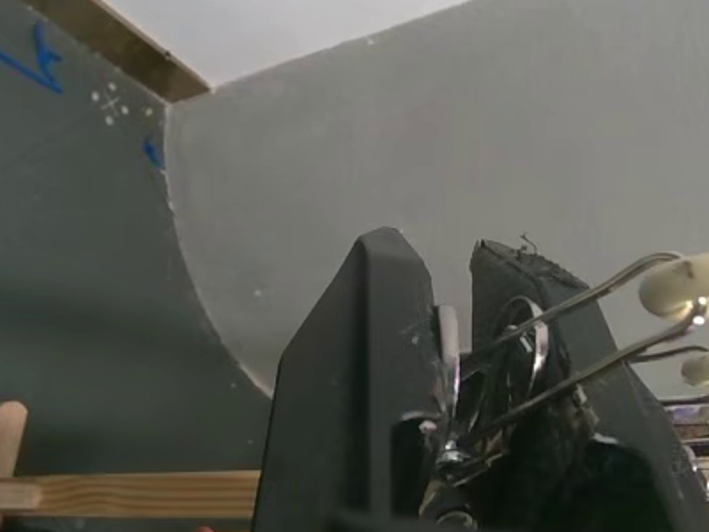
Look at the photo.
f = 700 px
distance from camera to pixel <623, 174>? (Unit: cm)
72.7 centimeters
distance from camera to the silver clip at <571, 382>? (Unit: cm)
6.8 centimeters
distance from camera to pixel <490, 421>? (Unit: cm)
7.6 centimeters
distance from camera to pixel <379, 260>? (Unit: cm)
7.9 centimeters
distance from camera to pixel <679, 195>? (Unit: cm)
69.8 centimeters
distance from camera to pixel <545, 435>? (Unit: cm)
7.0 centimeters
